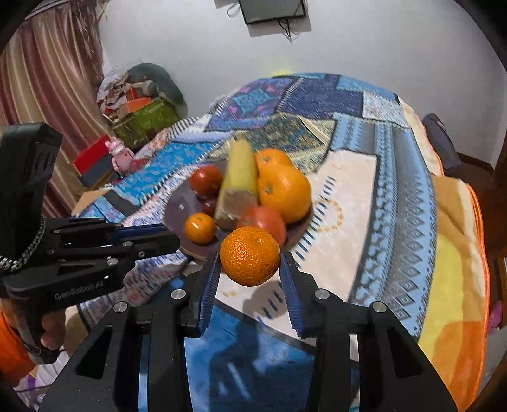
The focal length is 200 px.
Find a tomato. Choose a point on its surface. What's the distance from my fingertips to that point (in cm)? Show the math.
Where the fingertips would meet: at (249, 264), depth: about 12.9 cm
Tomato: at (265, 218), depth: about 17.2 cm
Ahead = object depth - fingertip depth = 17.2 - 12.9 = 4.3 cm
Right of the fingertips: about 1.4 cm
Down from the fingertips: about -3.0 cm
Distance = sqrt(ahead^2 + right^2 + down^2) = sqrt(4.3^2 + 1.4^2 + (-3.0)^2) = 5.4 cm
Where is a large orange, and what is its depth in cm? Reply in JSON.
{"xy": [249, 252], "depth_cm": 10.6}
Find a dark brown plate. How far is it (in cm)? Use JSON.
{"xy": [183, 203], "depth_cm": 27.0}
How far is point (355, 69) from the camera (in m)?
0.89
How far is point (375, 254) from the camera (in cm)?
16.5
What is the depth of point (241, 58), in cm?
108.2
